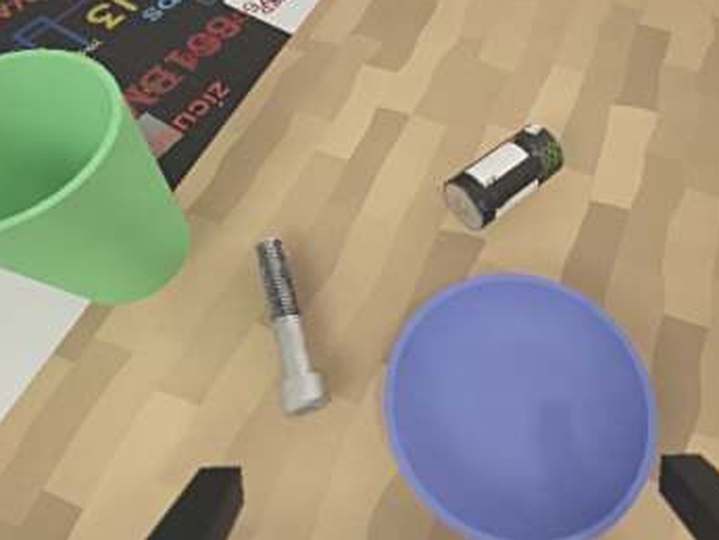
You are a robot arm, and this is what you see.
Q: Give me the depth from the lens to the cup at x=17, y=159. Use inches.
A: about 8.2 in
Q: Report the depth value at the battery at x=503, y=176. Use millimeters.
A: about 203 mm
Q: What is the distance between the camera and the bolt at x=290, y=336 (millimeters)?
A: about 196 mm
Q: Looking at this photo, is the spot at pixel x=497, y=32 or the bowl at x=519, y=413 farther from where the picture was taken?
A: the spot at pixel x=497, y=32
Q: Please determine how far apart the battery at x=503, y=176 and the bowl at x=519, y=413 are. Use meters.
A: about 0.095 m
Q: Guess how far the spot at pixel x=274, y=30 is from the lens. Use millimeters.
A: about 297 mm
